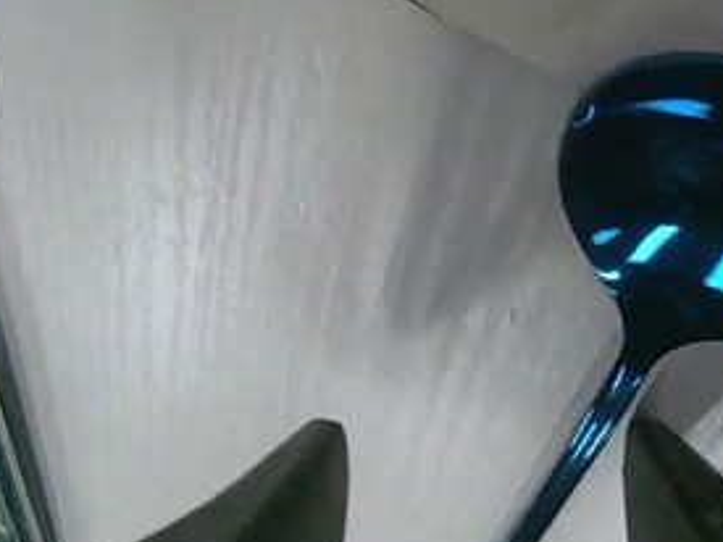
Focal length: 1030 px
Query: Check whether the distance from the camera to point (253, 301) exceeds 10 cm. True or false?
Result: true
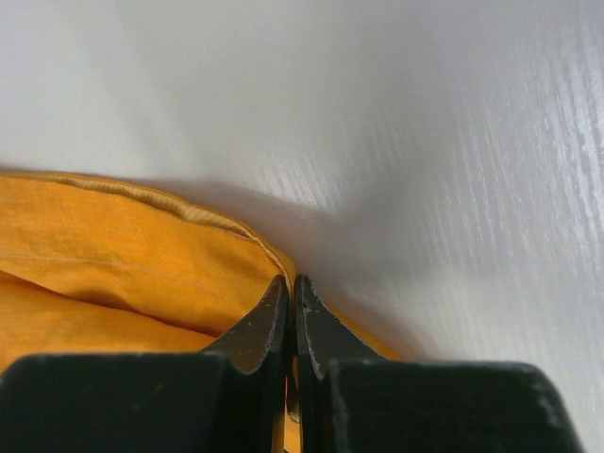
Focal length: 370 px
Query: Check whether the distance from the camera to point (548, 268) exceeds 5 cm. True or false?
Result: true
